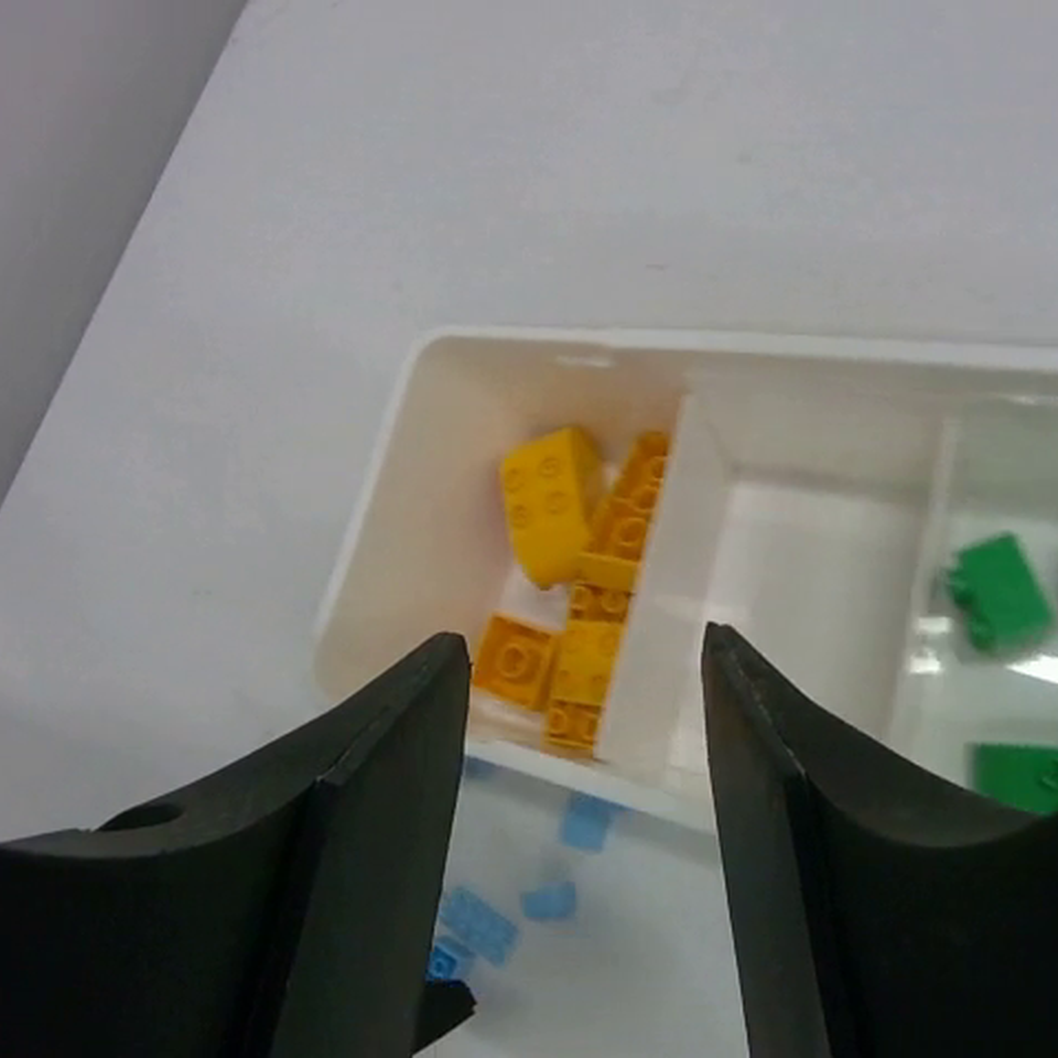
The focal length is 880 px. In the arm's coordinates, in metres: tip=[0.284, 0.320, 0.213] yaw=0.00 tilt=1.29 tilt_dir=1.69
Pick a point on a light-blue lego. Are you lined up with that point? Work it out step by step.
Light-blue lego: at (589, 816)
Going straight down, the gripper lands at: (807, 773)
Gap right in the image: about -0.082 m
Gap up in the image: about -0.011 m
Image right, in the arm's axes = (cos(yaw), sin(yaw)) = (cos(0.00), sin(0.00)) = (1.000, 0.000)
Image up, in the arm's axes = (-sin(yaw), cos(yaw)) = (0.000, 1.000)
Move = gap right * image right + gap up * image up = -0.082 * (1.000, 0.000) + (-0.011) * (0.000, 1.000) = (-0.082, -0.011) m
New position = tip + move = (0.284, 0.320) + (-0.082, -0.011) = (0.202, 0.309) m
Distance to move = sqrt((-0.082)^2 + (-0.011)^2) = 0.083 m
Lined up (within 0.02 m)? 0.083 >= 0.02, so no
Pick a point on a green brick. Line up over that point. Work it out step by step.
Green brick: at (1039, 781)
Going straight down, the gripper lands at: (807, 773)
Gap right in the image: about 0.074 m
Gap up in the image: about -0.009 m
Image right, in the arm's axes = (cos(yaw), sin(yaw)) = (cos(0.00), sin(0.00)) = (1.000, 0.000)
Image up, in the arm's axes = (-sin(yaw), cos(yaw)) = (0.000, 1.000)
Move = gap right * image right + gap up * image up = 0.074 * (1.000, 0.000) + (-0.009) * (0.000, 1.000) = (0.074, -0.009) m
New position = tip + move = (0.284, 0.320) + (0.074, -0.009) = (0.358, 0.311) m
Distance to move = sqrt(0.074^2 + (-0.009)^2) = 0.075 m
Lined up before the move (within 0.02 m)? 0.075 >= 0.02, so no
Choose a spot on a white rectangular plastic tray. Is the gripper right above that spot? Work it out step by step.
White rectangular plastic tray: at (838, 463)
Going straight down, the gripper lands at: (807, 773)
Gap right in the image: about 0.027 m
Gap up in the image: about 0.106 m
Image right, in the arm's axes = (cos(yaw), sin(yaw)) = (cos(0.00), sin(0.00)) = (1.000, 0.000)
Image up, in the arm's axes = (-sin(yaw), cos(yaw)) = (0.000, 1.000)
Move = gap right * image right + gap up * image up = 0.027 * (1.000, 0.000) + 0.106 * (0.000, 1.000) = (0.027, 0.106) m
New position = tip + move = (0.284, 0.320) + (0.027, 0.106) = (0.311, 0.426) m
Distance to move = sqrt(0.027^2 + 0.106^2) = 0.109 m
Lined up (within 0.02 m)? 0.109 >= 0.02, so no
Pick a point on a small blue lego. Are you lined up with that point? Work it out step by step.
Small blue lego: at (554, 902)
Going straight down, the gripper lands at: (807, 773)
Gap right in the image: about -0.099 m
Gap up in the image: about -0.041 m
Image right, in the arm's axes = (cos(yaw), sin(yaw)) = (cos(0.00), sin(0.00)) = (1.000, 0.000)
Image up, in the arm's axes = (-sin(yaw), cos(yaw)) = (0.000, 1.000)
Move = gap right * image right + gap up * image up = -0.099 * (1.000, 0.000) + (-0.041) * (0.000, 1.000) = (-0.099, -0.041) m
New position = tip + move = (0.284, 0.320) + (-0.099, -0.041) = (0.185, 0.279) m
Distance to move = sqrt((-0.099)^2 + (-0.041)^2) = 0.107 m
Lined up (within 0.02 m)? 0.107 >= 0.02, so no
